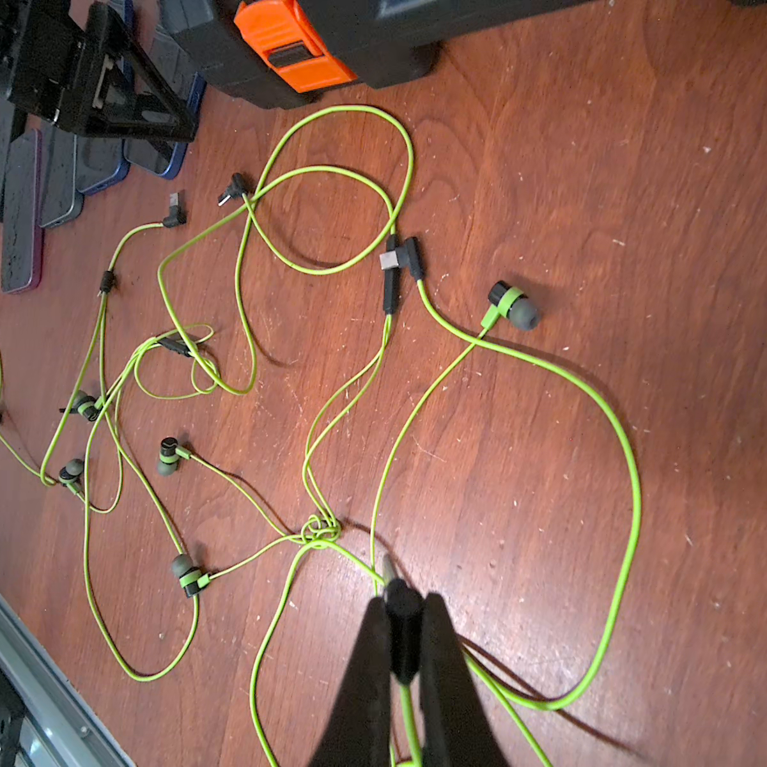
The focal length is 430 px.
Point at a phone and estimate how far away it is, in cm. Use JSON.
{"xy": [22, 232], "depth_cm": 40.6}
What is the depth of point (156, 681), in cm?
27.7
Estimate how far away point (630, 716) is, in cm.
15.1
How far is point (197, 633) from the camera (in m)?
0.261
